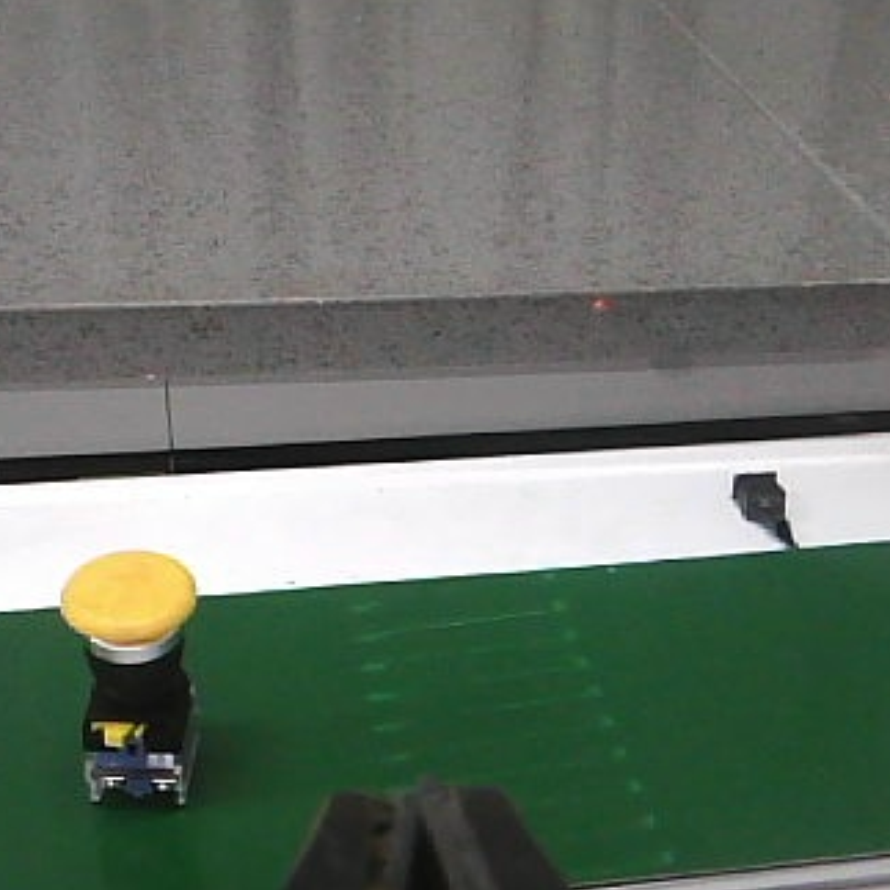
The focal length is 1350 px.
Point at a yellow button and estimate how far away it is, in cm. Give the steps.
Location: (125, 596)
Opposite edges: (61, 597), (194, 597)
Span in the image = 194 − 61 = 133 px
Actual span ≈ 3.6 cm
Distance = focal length × actual span ÷ span in the image = 1350 × 3.6 ÷ 133 = 36.5 cm
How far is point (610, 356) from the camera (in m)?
0.68
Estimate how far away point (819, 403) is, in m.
0.72
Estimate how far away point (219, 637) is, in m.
0.48
